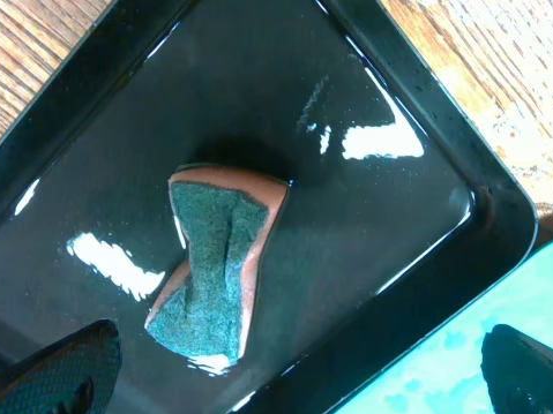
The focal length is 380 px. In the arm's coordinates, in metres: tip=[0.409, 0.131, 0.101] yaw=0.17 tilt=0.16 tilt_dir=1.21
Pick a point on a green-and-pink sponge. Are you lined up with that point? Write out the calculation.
Green-and-pink sponge: pixel (215, 271)
Where the gripper would land: (284, 211)
Gap right in the image ≈ -0.033 m
Gap up in the image ≈ -0.019 m
Image right, in the arm's axes = (cos(yaw), sin(yaw)) = (cos(0.17), sin(0.17)) = (0.986, 0.169)
Image up, in the arm's axes = (-sin(yaw), cos(yaw)) = (-0.169, 0.986)
Move = gap right · image right + gap up · image up = -0.033 · (0.986, 0.169) + (-0.019) · (-0.169, 0.986) = (-0.029, -0.024) m
Target = tip + move = (0.409, 0.131) + (-0.029, -0.024) = (0.380, 0.107) m
Length of the move = √((-0.029)² + (-0.024)²) = 0.038 m
Lined up (within 0.02 m)? 0.038 ≥ 0.02, so no
